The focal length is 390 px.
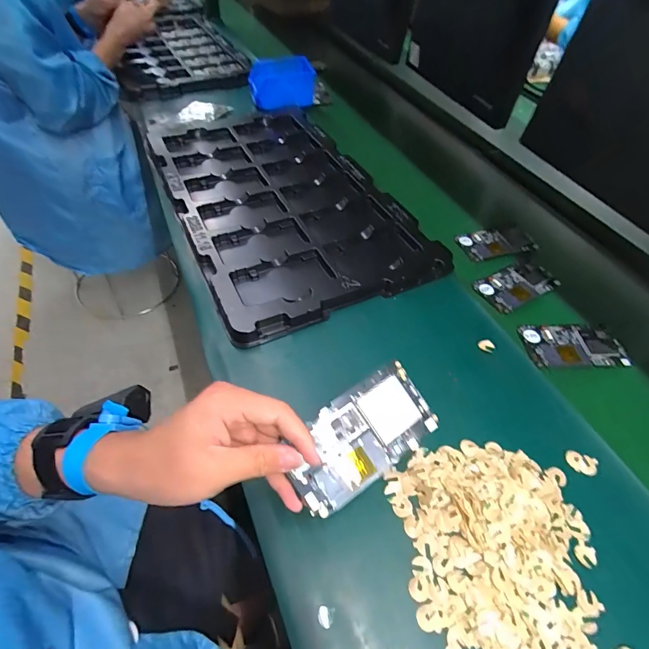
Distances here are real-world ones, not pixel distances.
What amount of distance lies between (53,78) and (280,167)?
51.8cm

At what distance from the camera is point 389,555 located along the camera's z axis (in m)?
0.337

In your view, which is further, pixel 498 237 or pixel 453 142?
pixel 453 142

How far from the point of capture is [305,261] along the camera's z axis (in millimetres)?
560

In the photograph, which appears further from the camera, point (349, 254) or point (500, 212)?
point (500, 212)

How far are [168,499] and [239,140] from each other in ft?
2.227

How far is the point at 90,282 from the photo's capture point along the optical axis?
139.1cm

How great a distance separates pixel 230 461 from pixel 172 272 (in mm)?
1441

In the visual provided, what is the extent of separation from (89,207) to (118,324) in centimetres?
52.6

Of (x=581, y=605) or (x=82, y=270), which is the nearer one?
(x=581, y=605)

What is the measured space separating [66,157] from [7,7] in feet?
0.954

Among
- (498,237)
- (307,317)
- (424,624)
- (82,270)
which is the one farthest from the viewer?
(82,270)

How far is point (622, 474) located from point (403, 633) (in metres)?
0.265

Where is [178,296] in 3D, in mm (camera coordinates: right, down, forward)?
(-527, -102, 1395)

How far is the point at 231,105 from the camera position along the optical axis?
2.823 ft

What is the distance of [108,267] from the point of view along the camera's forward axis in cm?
122.2

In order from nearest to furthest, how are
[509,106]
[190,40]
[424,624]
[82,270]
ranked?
1. [424,624]
2. [509,106]
3. [190,40]
4. [82,270]

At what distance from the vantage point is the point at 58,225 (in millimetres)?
1065

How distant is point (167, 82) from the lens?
931 millimetres

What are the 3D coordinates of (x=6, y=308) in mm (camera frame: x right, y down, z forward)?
(-1164, -58, 1417)

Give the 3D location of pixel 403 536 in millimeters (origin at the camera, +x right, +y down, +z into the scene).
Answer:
(71, 190, 346)

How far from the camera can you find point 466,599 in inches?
12.41

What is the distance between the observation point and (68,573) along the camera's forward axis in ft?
1.101
